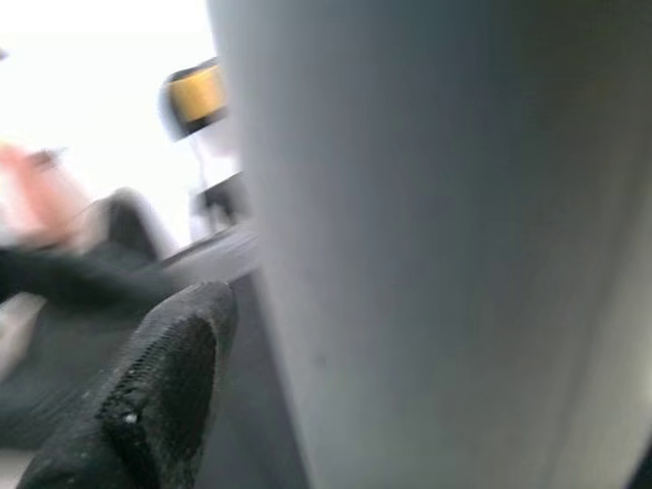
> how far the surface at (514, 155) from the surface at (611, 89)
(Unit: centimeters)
1.8
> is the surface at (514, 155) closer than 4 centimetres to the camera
nope
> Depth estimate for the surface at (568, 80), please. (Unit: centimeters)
6.1
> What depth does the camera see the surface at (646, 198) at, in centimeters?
7.5
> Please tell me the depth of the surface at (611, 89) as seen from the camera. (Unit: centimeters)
6.4
